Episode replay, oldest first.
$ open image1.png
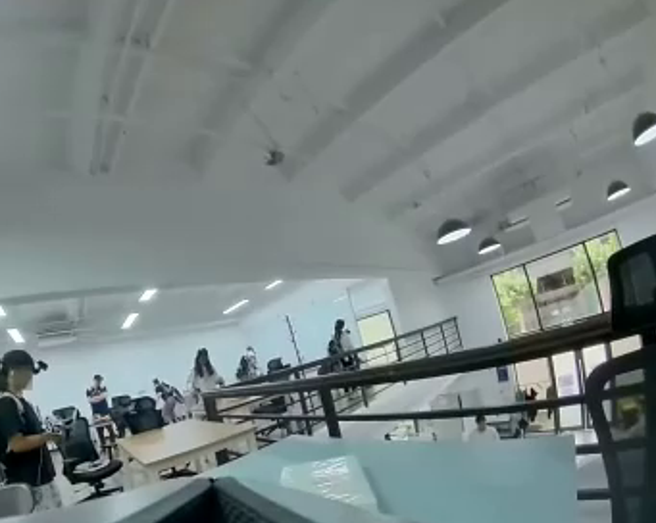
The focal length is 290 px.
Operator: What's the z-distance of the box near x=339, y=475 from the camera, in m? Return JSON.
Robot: {"value_m": 0.7}
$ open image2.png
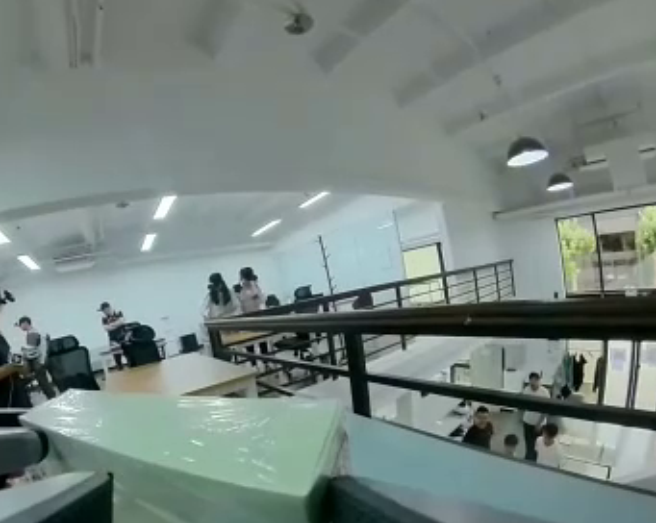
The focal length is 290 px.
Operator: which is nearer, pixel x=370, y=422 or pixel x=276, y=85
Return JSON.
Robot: {"value": "pixel x=370, y=422"}
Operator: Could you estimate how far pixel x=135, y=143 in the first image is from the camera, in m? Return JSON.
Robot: {"value_m": 2.6}
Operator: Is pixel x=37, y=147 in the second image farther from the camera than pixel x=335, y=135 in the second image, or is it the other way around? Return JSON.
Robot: {"value": "pixel x=335, y=135 in the second image"}
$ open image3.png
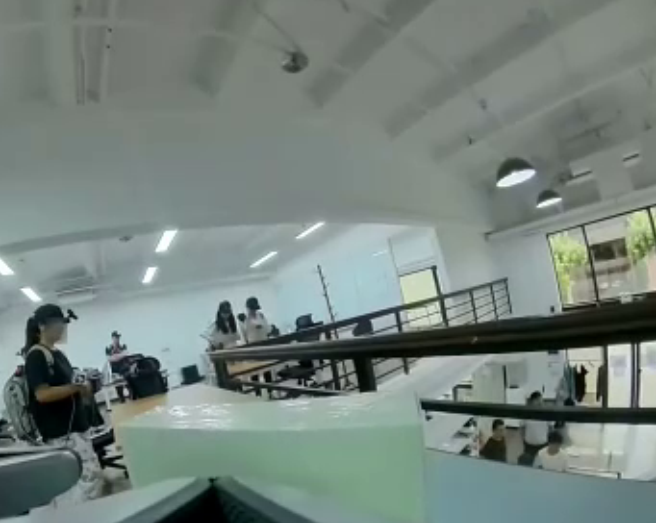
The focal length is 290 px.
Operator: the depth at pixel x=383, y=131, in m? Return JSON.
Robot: {"value_m": 4.8}
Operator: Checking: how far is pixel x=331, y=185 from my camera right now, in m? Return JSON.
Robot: {"value_m": 3.8}
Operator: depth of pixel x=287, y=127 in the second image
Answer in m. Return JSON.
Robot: {"value_m": 3.2}
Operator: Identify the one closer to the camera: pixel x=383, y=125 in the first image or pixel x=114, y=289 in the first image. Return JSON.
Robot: {"value": "pixel x=114, y=289 in the first image"}
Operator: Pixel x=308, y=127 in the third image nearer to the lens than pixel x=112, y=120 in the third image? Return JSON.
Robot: {"value": false}
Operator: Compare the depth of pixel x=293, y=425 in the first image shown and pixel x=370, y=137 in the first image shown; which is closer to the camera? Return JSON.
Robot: {"value": "pixel x=293, y=425 in the first image shown"}
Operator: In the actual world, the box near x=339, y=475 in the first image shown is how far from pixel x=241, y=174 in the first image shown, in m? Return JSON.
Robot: {"value_m": 3.9}
